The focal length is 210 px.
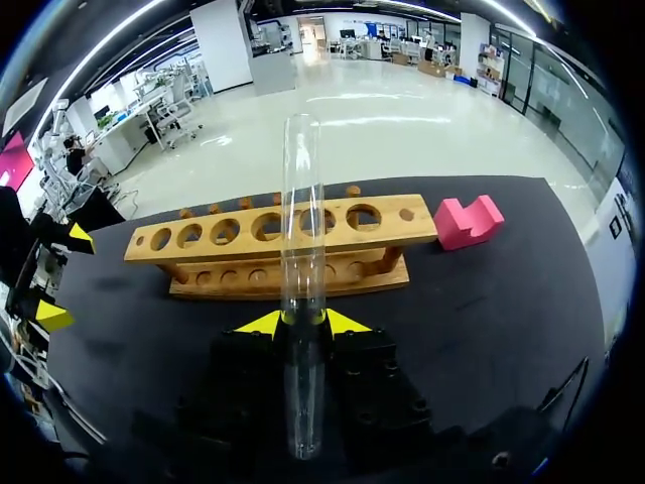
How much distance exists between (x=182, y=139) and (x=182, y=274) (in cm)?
306.6

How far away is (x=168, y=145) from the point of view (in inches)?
93.59

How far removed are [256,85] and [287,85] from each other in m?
0.523

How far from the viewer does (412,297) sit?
0.568 ft

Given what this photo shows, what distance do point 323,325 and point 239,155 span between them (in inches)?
80.29

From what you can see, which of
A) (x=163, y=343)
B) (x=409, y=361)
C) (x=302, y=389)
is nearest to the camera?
(x=302, y=389)

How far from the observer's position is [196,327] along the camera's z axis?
174mm

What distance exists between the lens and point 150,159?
224.8 centimetres

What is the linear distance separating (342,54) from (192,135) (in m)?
4.710

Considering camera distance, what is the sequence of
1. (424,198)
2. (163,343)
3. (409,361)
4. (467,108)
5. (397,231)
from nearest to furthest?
1. (397,231)
2. (409,361)
3. (163,343)
4. (424,198)
5. (467,108)

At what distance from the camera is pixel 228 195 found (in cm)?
152.7

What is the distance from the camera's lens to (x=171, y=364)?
0.149m

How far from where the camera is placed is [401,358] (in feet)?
0.469

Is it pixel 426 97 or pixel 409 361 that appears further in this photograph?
pixel 426 97

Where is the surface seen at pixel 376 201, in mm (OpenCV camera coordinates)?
(44, -22, 133)

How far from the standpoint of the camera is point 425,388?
0.401 ft

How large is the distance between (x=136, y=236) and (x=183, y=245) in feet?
0.199

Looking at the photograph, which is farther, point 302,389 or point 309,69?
point 309,69

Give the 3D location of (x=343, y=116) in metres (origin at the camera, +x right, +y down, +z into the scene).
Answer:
(0.388, -1.354, 2.153)

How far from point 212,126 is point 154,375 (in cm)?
308.6

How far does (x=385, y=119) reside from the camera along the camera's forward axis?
206.9 cm

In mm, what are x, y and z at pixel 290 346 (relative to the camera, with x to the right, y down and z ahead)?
(-10, 60, 103)

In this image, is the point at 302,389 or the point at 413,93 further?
the point at 413,93
